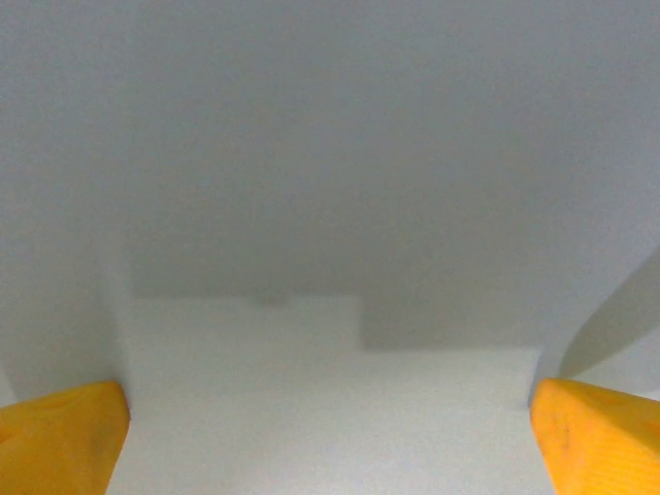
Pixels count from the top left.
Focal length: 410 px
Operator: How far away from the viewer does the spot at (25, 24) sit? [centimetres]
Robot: 6.5 cm.
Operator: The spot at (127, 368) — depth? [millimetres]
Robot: 93 mm.
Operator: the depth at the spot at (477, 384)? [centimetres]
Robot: 9.6 cm.
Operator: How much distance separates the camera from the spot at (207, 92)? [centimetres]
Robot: 6.9 cm.
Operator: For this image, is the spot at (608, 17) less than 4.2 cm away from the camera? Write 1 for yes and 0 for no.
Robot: 0
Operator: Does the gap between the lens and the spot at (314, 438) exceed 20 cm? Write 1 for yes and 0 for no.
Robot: 0
